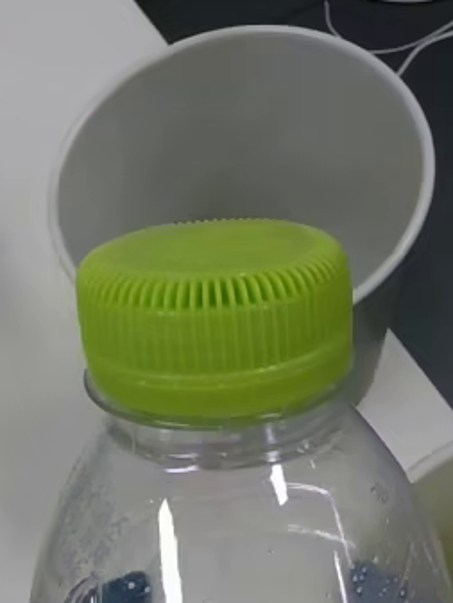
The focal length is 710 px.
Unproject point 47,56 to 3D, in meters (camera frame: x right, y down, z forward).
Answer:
(-0.198, -0.271, 0.819)

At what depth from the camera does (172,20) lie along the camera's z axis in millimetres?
1972

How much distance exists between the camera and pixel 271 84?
1.497 ft

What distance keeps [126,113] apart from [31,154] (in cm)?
34.0

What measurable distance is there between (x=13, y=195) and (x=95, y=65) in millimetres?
180

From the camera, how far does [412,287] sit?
1424 mm

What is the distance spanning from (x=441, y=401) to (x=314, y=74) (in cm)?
26.4

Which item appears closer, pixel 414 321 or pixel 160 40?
pixel 160 40

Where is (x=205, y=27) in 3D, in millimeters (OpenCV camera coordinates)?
(-55, -717, 1934)

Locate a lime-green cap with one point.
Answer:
[213, 314]

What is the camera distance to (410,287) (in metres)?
1.425

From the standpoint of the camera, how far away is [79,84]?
0.786 meters

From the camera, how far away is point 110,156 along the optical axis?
0.447 meters

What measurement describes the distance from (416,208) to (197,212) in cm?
21.4

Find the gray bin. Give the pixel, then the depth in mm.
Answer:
[242,147], 501 mm

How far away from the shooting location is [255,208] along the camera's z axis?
54.6cm

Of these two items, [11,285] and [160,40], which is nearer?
[11,285]

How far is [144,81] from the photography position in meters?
0.439

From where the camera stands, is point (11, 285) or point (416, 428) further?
point (11, 285)
